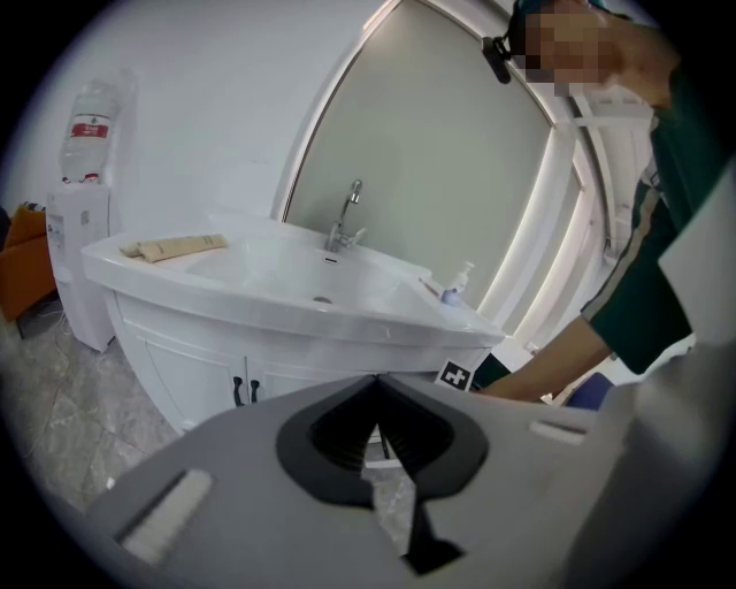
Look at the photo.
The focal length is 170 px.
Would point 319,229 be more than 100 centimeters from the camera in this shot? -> No
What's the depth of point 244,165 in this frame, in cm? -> Point 244,165 sits about 44.1 centimeters away.
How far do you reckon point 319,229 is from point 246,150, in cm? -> Around 43.6 centimeters.
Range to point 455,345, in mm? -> That's 369 millimeters.
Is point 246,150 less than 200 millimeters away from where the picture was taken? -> No
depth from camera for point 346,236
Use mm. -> That's 575 millimeters.
